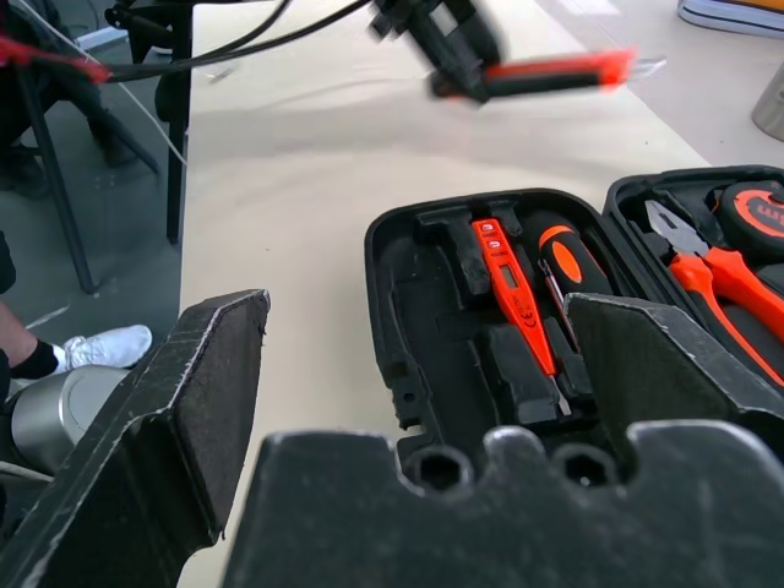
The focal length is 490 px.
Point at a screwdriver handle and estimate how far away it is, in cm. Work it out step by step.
Position in the image: (578, 272)
Edge pixels: (550, 268), (586, 247)
Apparent size = √((586 − 550)² + (268 − 247)²) = 42 px
Physical size ≈ 2.4 cm
Depth = focal length × physical size ÷ apparent size = 490 × 2.4 ÷ 42 = 28.0 cm
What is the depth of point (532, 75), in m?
0.31
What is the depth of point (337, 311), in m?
0.27
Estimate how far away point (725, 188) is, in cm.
30.7
